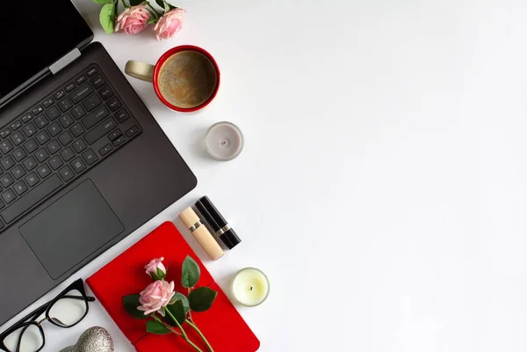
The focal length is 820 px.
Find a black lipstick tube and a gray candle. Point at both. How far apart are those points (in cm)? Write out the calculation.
Black lipstick tube: at (217, 223), depth ≈ 103.3 cm
Gray candle: at (224, 141), depth ≈ 105.7 cm
Offset in the image plane ≈ 10.5 cm
Depth offset = 105.7 - 103.3 = 2.4 cm
Straight-line distance = √(offset in the image plane² + depth offset²) = √(10.5² + 2.4²) = 10.8 cm
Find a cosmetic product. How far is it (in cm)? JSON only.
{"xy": [201, 233], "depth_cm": 103.1}
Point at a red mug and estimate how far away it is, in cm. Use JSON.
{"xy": [155, 69], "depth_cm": 101.0}
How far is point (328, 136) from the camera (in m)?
1.067
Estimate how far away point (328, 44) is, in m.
1.074
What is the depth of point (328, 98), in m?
1.070
